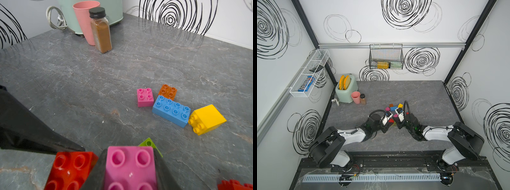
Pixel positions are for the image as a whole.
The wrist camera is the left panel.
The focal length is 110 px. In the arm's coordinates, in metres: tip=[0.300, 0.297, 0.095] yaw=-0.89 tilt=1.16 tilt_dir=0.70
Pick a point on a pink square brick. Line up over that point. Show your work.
Pink square brick: at (130, 167)
Going straight down, the gripper lands at: (130, 154)
Offset right in the image ≈ 0.001 m
Offset up in the image ≈ -0.012 m
Image right, in the arm's axes = (cos(yaw), sin(yaw)) = (cos(-0.89), sin(-0.89)) = (0.629, -0.777)
Image up, in the arm's axes = (-sin(yaw), cos(yaw)) = (0.777, 0.629)
Move = offset right · image right + offset up · image up = 0.001 · (0.629, -0.777) + (-0.012) · (0.777, 0.629) = (-0.009, -0.008) m
Goal = tip + move = (0.300, 0.297) + (-0.009, -0.008) = (0.291, 0.289) m
Length of the move = √((-0.009)² + (-0.008)²) = 0.012 m
Lined up before the move (within 0.02 m)? 0.012 < 0.02, so yes
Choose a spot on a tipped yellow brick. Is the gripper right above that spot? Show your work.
Tipped yellow brick: at (206, 119)
Going straight down, the gripper lands at: (130, 154)
Offset right in the image ≈ 0.124 m
Offset up in the image ≈ 0.062 m
Image right, in the arm's axes = (cos(yaw), sin(yaw)) = (cos(-0.89), sin(-0.89)) = (0.629, -0.777)
Image up, in the arm's axes = (-sin(yaw), cos(yaw)) = (0.777, 0.629)
Move = offset right · image right + offset up · image up = 0.124 · (0.629, -0.777) + 0.062 · (0.777, 0.629) = (0.126, -0.057) m
Goal = tip + move = (0.300, 0.297) + (0.126, -0.057) = (0.426, 0.240) m
Length of the move = √(0.126² + (-0.057)²) = 0.138 m
Lined up (within 0.02 m)? 0.138 ≥ 0.02, so no
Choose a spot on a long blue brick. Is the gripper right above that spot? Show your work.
Long blue brick: at (171, 110)
Going straight down, the gripper lands at: (130, 154)
Offset right in the image ≈ 0.074 m
Offset up in the image ≈ 0.084 m
Image right, in the arm's axes = (cos(yaw), sin(yaw)) = (cos(-0.89), sin(-0.89)) = (0.629, -0.777)
Image up, in the arm's axes = (-sin(yaw), cos(yaw)) = (0.777, 0.629)
Move = offset right · image right + offset up · image up = 0.074 · (0.629, -0.777) + 0.084 · (0.777, 0.629) = (0.112, -0.005) m
Goal = tip + move = (0.300, 0.297) + (0.112, -0.005) = (0.412, 0.292) m
Length of the move = √(0.112² + (-0.005)²) = 0.112 m
Lined up (within 0.02 m)? 0.112 ≥ 0.02, so no
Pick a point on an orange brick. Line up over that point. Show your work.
Orange brick: at (167, 91)
Going straight down, the gripper lands at: (130, 154)
Offset right in the image ≈ 0.076 m
Offset up in the image ≈ 0.127 m
Image right, in the arm's axes = (cos(yaw), sin(yaw)) = (cos(-0.89), sin(-0.89)) = (0.629, -0.777)
Image up, in the arm's axes = (-sin(yaw), cos(yaw)) = (0.777, 0.629)
Move = offset right · image right + offset up · image up = 0.076 · (0.629, -0.777) + 0.127 · (0.777, 0.629) = (0.146, 0.021) m
Goal = tip + move = (0.300, 0.297) + (0.146, 0.021) = (0.446, 0.318) m
Length of the move = √(0.146² + 0.021²) = 0.148 m
Lined up before the move (within 0.02 m)? 0.148 ≥ 0.02, so no
